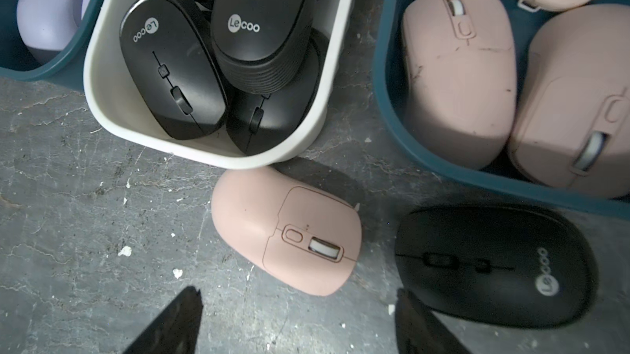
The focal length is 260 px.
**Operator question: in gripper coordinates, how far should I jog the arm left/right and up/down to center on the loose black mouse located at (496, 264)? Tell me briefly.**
Move the gripper 100 mm right and 22 mm down.

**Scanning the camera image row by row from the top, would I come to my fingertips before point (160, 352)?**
Yes.

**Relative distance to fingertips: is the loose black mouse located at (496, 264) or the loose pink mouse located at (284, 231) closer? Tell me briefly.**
The loose pink mouse, it's closer.

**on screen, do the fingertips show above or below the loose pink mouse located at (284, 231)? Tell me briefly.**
The fingertips appear below the loose pink mouse located at (284, 231) in the 2D image.

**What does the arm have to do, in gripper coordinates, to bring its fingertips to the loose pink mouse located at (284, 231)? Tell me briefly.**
It's 10 mm left, 23 mm down and 57 mm forward.

